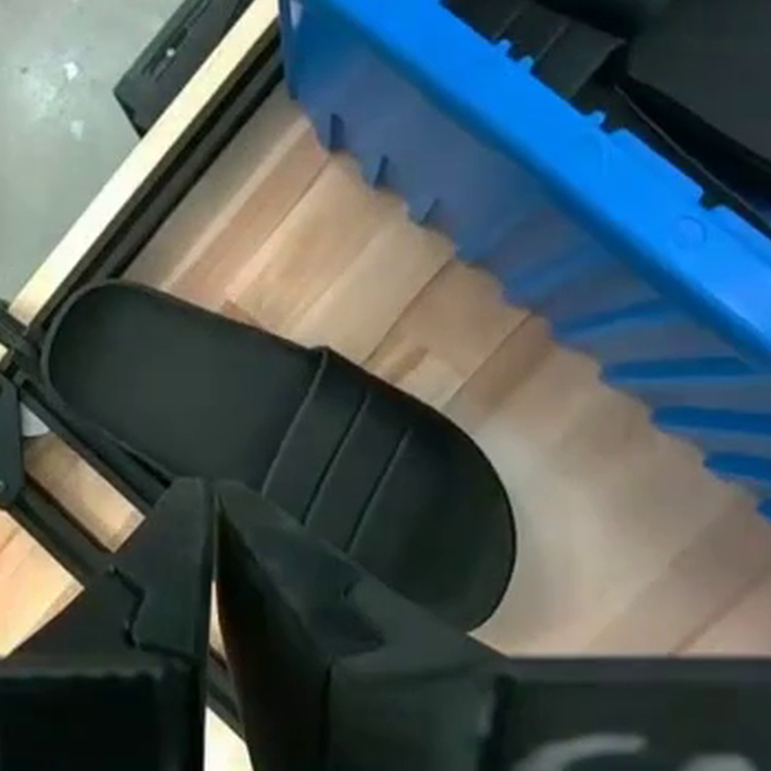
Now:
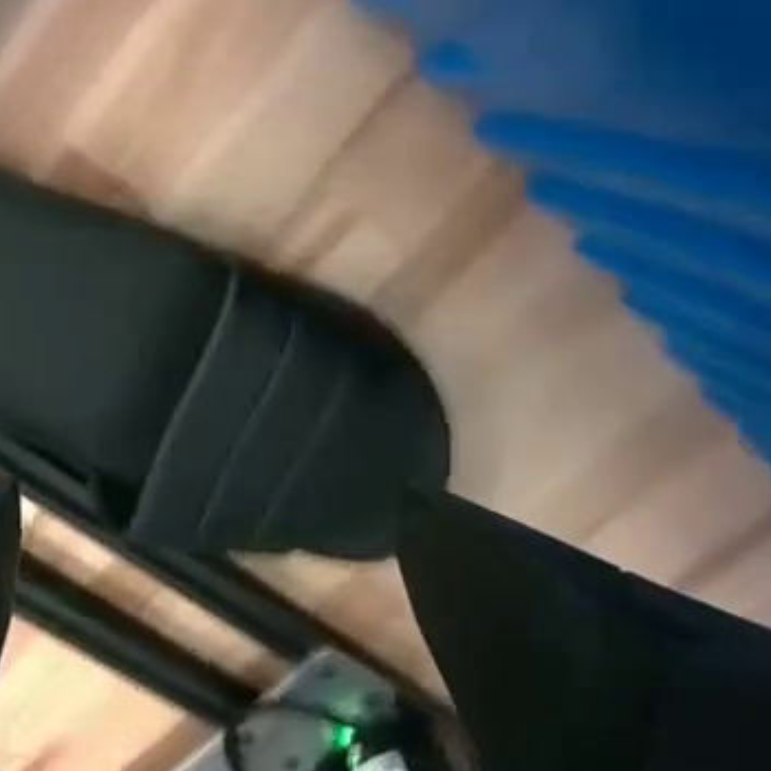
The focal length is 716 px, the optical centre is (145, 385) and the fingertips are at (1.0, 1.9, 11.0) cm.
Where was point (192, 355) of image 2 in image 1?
[293, 410]
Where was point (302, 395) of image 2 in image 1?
[376, 443]
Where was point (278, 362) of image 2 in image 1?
[356, 416]
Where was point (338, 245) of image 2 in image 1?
[413, 369]
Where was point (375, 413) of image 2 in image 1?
[441, 476]
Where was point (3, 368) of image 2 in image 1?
[170, 424]
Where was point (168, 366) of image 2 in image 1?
[282, 429]
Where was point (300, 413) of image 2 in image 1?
[375, 456]
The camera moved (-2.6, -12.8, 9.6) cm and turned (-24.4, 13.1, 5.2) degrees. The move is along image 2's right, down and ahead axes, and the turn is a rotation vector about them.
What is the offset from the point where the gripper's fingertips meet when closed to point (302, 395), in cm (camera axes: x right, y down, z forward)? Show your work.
Match in image 1: (376, 443)
Lens distortion: small
Without the rotation = (376, 443) rotated by (24.4, -13.1, -5.2) degrees = (202, 117)
Parallax in y = 117 − 395 = -278 px
Pixels from centre = 117 − 385 = -268 px
Depth = (focal length × move down − pixels from centre × move ahead) ÷ parallax = (716 × (-12.8) − (-268) × 9.6) ÷ (-278) = (-9164.8 − (-2572.8)) ÷ (-278) = -6592 ÷ (-278) = 23.7 cm
Right of the camera = (x − centre x) × depth ÷ focal length = (302 − 145) × 23.7 ÷ 716 = 5.2 cm
Down from the camera = (y − centre y) × depth ÷ focal length = (395 − 385) × 23.7 ÷ 716 = 0.3 cm
Offset = (right, down, depth) − fingertips = (5.2, 0.3, 23.7) − (1.0, 1.9, 11.0) = (4.2, -1.6, 12.7) cm
Is that point where the fingertips would close? no
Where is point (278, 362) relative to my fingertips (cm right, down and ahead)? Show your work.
Match in image 1: (356, 416)
Lens distortion: small
Without the rotation = (356, 416) rotated by (24.4, -13.1, -5.2) degrees = (182, 88)
Parallax in y = 88 − 362 = -274 px
Pixels from centre = 88 − 385 = -297 px
Depth = (focal length × move down − pixels from centre × move ahead) ÷ parallax = (716 × (-12.8) − (-297) × 9.6) ÷ (-274) = (-9164.8 − (-2851.2)) ÷ (-274) = -6313.6 ÷ (-274) = 23.0 cm
Right of the camera = (x − centre x) × depth ÷ focal length = (278 − 145) × 23.0 ÷ 716 = 4.3 cm
Down from the camera = (y − centre y) × depth ÷ focal length = (362 − 385) × 23.0 ÷ 716 = -0.7 cm
Offset = (right, down, depth) − fingertips = (4.3, -0.7, 23.0) − (1.0, 1.9, 11.0) = (3.3, -2.6, 12.0) cm
Is that point where the fingertips would close? no
